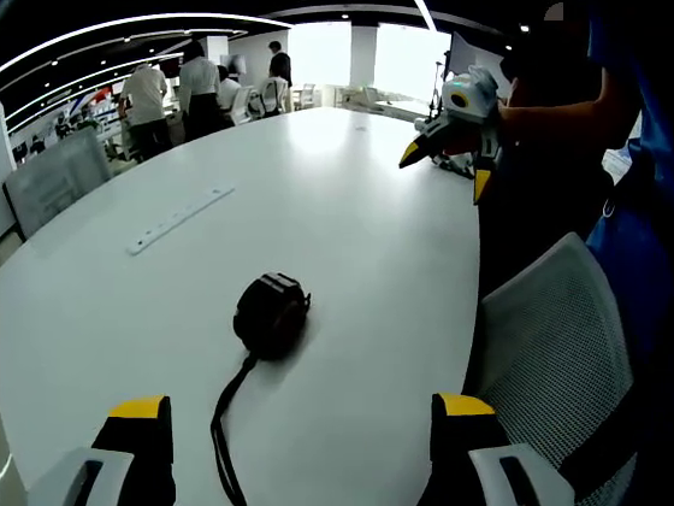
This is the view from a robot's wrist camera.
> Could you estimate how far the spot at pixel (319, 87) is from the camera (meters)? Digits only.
3.888
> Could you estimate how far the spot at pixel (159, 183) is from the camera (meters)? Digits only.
0.587
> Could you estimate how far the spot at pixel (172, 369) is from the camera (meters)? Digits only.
0.230
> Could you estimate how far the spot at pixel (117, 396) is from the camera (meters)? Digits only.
0.182
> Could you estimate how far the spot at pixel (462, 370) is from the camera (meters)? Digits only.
0.267
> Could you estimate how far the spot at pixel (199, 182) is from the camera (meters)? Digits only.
0.586
